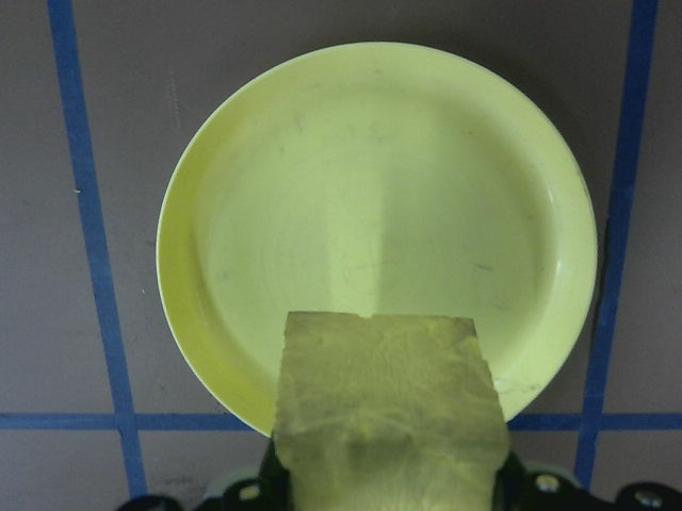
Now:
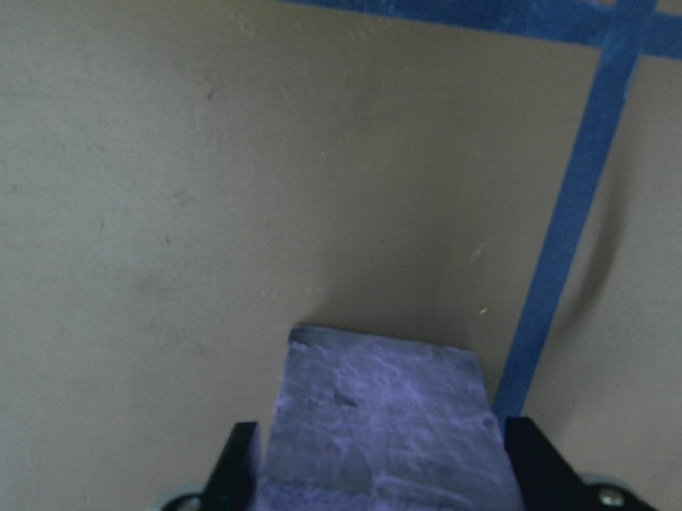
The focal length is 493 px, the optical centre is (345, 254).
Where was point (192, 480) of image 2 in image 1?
out of view
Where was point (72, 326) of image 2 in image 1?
out of view
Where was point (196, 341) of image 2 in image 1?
out of view
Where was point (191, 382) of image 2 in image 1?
out of view
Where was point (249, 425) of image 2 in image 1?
on the gripper
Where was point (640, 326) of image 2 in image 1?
out of view
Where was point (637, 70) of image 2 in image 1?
[601, 430]
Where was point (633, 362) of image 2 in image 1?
out of view
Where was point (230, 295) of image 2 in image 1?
out of view
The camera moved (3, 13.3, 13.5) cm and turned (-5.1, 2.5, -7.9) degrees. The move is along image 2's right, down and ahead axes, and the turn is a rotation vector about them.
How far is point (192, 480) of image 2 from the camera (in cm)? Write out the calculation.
In image 1: out of view, so can't triangulate
Estimated depth ~ 18.9 cm
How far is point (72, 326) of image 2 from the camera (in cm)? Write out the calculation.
In image 1: out of view, so can't triangulate
Estimated depth ~ 16.5 cm
